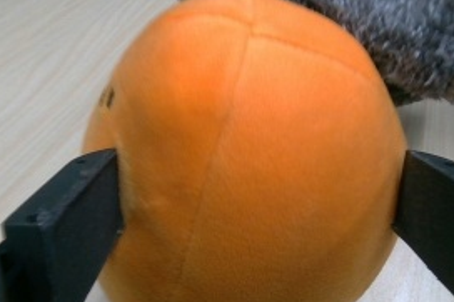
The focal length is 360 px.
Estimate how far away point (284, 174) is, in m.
0.075
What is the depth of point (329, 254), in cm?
8.2
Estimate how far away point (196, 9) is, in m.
0.080
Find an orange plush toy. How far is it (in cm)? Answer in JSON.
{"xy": [246, 117], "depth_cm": 7.3}
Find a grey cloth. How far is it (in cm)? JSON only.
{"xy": [423, 15], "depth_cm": 10.6}
